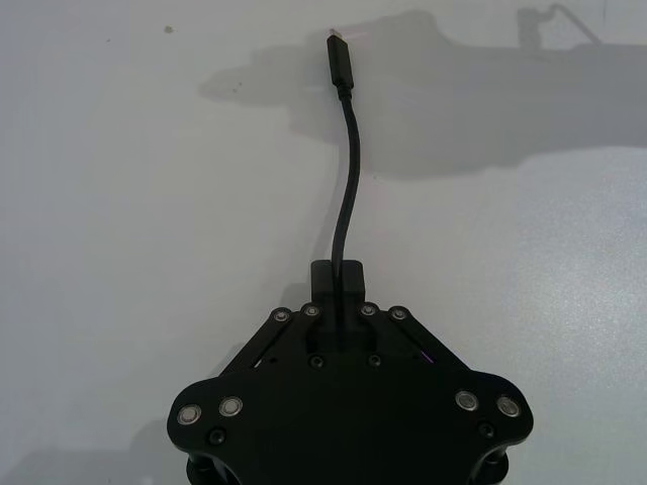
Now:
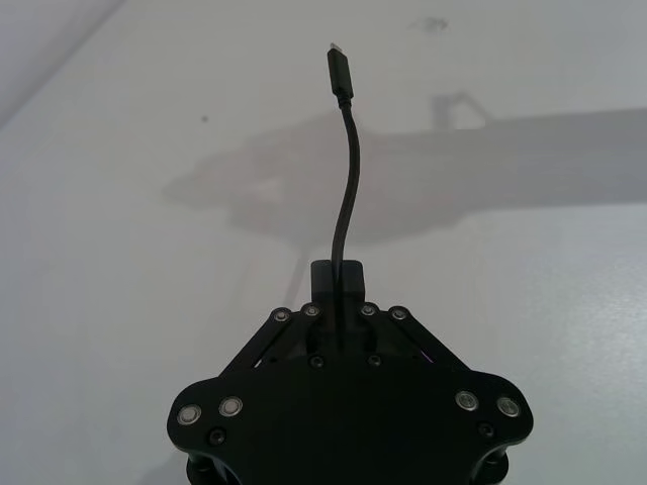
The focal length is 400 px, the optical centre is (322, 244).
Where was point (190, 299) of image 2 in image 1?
[148, 245]
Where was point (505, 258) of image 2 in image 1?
[528, 225]
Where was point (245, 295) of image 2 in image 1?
[216, 245]
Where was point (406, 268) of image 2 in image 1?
[412, 227]
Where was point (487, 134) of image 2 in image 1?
[517, 79]
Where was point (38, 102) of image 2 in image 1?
out of view
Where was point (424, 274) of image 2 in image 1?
[432, 236]
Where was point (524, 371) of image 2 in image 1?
[540, 356]
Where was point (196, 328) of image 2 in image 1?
[154, 280]
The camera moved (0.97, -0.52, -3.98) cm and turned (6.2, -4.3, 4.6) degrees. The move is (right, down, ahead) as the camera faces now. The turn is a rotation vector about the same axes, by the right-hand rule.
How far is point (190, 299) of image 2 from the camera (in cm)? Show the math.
In image 1: (148, 245)
Lens distortion: small
Without the rotation = (148, 245) rotated by (-6.2, 4.3, -4.6) degrees = (184, 300)
Parallax in x = 184 - 190 = -6 px, too small to triangulate
Estimated depth ≈ 25.3 cm
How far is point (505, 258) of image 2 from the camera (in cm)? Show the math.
In image 1: (528, 225)
Lens distortion: small
Without the rotation = (528, 225) rotated by (-6.2, 4.3, -4.6) degrees = (567, 250)
Parallax in x = 567 - 505 = 62 px
Pixels from centre = 567 - 322 = 245 px
Depth = (focal length · move right - pixels from centre · move ahead) / parallax = (400 · 0.97 - 245 · (-3.98)) / 62 = (388 - (-975.1)) / 62 = 1363.1 / 62 = 22.0 cm
